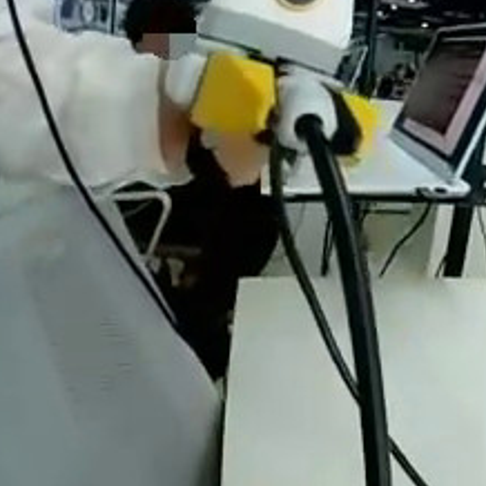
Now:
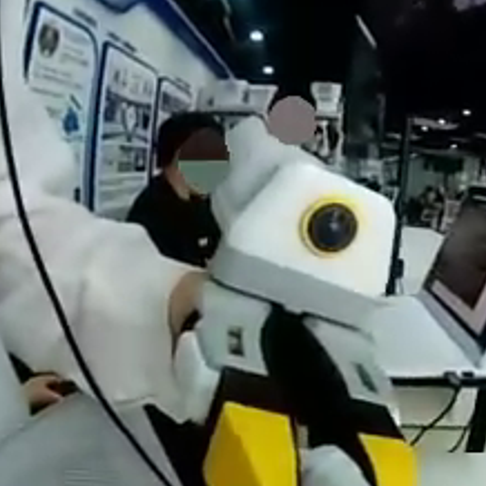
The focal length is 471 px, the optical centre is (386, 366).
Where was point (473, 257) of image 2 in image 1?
[443, 90]
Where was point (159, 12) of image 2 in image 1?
out of view
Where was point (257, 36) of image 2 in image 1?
out of view
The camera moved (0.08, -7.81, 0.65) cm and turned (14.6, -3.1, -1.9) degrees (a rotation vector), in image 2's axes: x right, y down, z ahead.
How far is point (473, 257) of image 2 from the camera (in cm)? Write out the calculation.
Same point in image 1: (443, 90)
Lens distortion: too large to triangulate
Depth ~ 70.4 cm
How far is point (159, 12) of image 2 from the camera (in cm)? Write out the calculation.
Same point in image 1: out of view, so can't triangulate
Depth ~ 219.8 cm
